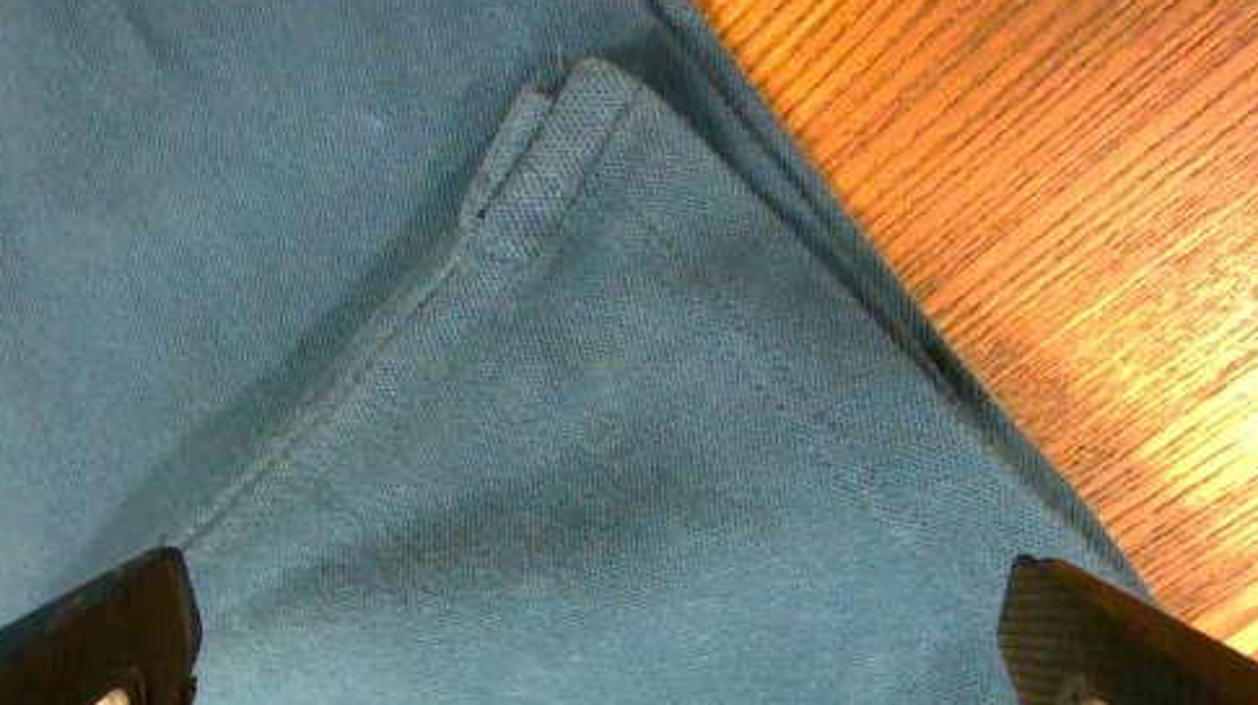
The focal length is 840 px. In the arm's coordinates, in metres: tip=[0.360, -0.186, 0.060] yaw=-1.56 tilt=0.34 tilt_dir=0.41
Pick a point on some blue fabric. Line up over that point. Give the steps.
Blue fabric: pixel (341, 273)
Going straight down, the gripper lands at: (667, 425)
Error right in the picture ≈ -0.066 m
Error up in the picture ≈ 0.028 m
Picture right, in the arm's axes = (cos(yaw), sin(yaw)) = (cos(-1.56), sin(-1.56)) = (0.011, -1.000)
Picture up, in the arm's axes = (-sin(yaw), cos(yaw)) = (1.000, 0.011)
Move = error right × picture right + error up × picture up = -0.066 × (0.011, -1.000) + 0.028 × (1.000, 0.011) = (0.027, 0.066) m
Target = tip + move = (0.360, -0.186) + (0.027, 0.066) = (0.387, -0.120) m
Distance to move = √(0.027² + 0.066²) = 0.071 m
Already lined up (within 0.02 m)? 0.071 ≥ 0.02, so no
